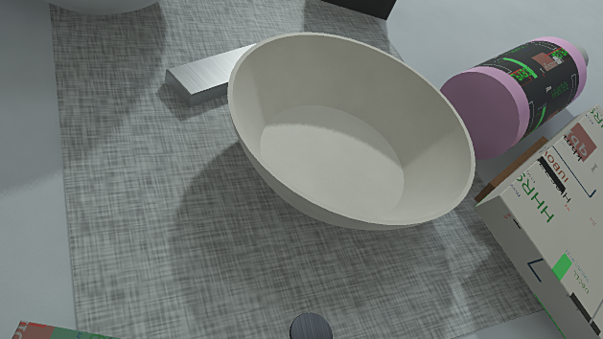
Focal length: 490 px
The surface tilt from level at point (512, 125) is 90 deg.
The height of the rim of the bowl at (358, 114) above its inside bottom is 1.5 inches.
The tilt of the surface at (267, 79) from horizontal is 57 deg.
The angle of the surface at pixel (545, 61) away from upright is 86 deg.
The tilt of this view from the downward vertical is 43 deg.
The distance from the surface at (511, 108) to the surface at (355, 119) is 3.9 inches.
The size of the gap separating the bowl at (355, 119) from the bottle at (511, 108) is 1.0 inches.
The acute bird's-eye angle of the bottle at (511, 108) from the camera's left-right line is 41 deg.
